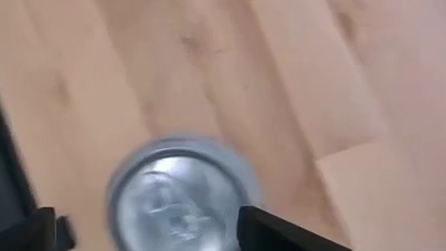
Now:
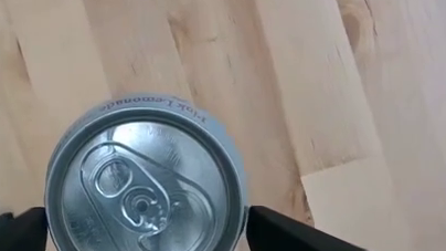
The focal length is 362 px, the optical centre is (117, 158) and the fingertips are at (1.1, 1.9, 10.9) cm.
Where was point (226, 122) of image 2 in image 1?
[241, 121]
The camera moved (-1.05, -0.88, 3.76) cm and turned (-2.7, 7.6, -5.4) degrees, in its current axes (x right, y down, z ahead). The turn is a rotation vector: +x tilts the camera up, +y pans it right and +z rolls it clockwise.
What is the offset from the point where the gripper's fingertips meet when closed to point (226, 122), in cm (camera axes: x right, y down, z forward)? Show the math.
Same point in image 1: (241, 121)
Lens distortion: small
Without the rotation = (241, 121) rotated by (2.7, -7.6, 5.4) degrees = (194, 115)
Parallax in x = 194 - 226 = -32 px
Pixels from centre = 194 - 117 = 77 px
Depth = (focal length * move right - pixels from centre * move ahead) / parallax = (362 * (-1.05) - 77 * 3.76) / (-32) = (-380.1 - 289.52) / (-32) = -669.62 / (-32) = 20.9 cm
Right of the camera = (x - centre x) * depth / focal length = (226 - 117) * 20.9 / 362 = 6.3 cm
Down from the camera = (y - centre y) * depth / focal length = (122 - 158) * 20.9 / 362 = -2.1 cm
From the fingertips = (right, down, depth) - fingertips = (6.3, -2.1, 20.9) - (1.1, 1.9, 10.9) = (5.2, -4.0, 10.0) cm
Between the fingers? no
